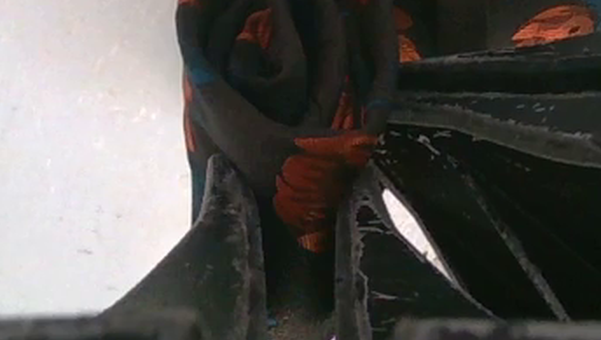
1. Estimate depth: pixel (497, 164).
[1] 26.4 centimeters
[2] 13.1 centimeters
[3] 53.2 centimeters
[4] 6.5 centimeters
2
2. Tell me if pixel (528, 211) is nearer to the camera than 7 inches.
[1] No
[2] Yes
2
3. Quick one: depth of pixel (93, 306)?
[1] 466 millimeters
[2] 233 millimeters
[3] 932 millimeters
2
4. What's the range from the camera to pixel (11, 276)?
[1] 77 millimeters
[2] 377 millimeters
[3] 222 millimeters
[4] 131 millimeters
3
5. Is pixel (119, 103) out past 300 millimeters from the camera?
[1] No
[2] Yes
1
